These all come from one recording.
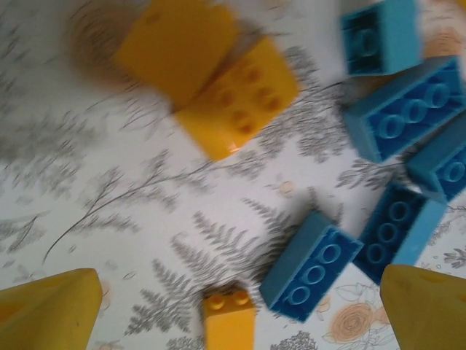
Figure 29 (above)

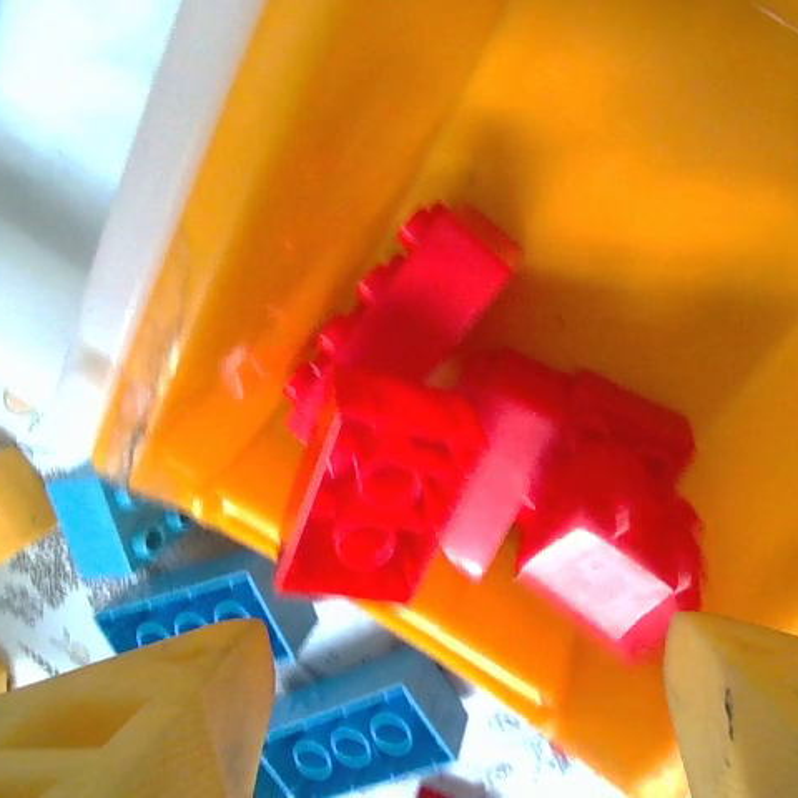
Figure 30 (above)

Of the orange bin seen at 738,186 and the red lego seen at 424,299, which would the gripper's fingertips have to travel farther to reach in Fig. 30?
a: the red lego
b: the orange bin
b
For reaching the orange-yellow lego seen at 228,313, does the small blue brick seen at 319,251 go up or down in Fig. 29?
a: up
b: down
b
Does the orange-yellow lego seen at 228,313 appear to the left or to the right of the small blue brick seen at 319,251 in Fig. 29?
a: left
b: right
a
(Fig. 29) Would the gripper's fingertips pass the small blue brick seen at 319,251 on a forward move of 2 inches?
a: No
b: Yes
a
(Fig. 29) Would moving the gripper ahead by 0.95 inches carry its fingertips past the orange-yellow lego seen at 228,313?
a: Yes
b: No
b
